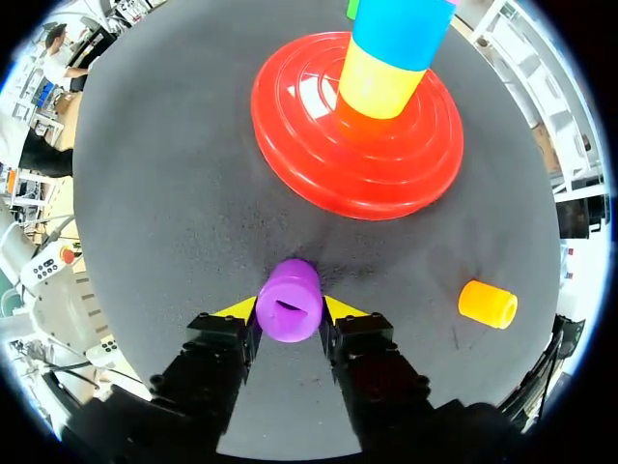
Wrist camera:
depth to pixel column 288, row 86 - 114 millimeters
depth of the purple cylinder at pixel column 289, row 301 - 84 millimeters
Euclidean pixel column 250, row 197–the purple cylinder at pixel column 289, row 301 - 80 millimeters
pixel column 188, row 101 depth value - 144 millimeters
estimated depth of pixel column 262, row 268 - 135 millimeters
